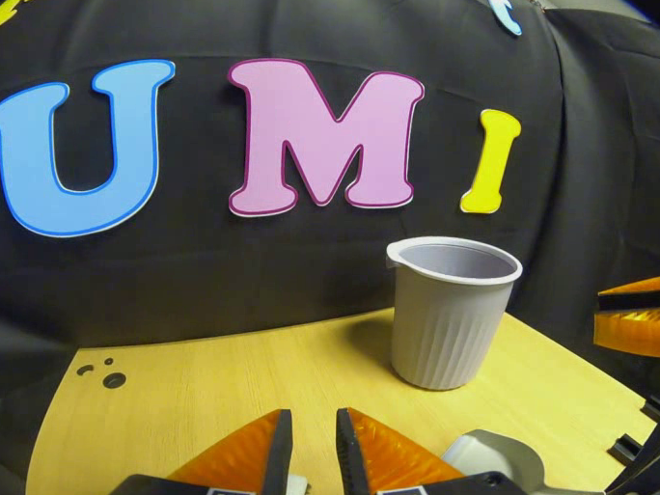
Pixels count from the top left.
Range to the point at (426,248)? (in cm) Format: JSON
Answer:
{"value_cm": 57.2}
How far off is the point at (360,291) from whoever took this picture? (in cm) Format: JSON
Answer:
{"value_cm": 68.3}
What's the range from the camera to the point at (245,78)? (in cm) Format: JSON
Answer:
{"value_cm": 41.5}
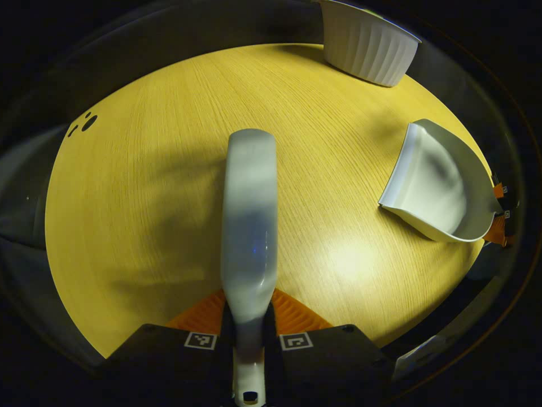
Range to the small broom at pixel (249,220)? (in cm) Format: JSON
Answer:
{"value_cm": 10.3}
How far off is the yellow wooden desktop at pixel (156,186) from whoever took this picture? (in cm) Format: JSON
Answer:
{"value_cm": 16.3}
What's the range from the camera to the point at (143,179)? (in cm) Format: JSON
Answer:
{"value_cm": 16.3}
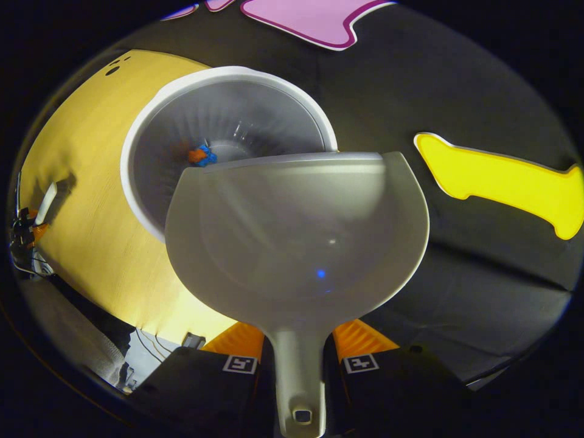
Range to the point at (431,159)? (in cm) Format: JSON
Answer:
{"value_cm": 22.9}
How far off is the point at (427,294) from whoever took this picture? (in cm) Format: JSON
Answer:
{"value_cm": 47.3}
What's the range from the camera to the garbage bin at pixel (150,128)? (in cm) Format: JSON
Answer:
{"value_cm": 14.9}
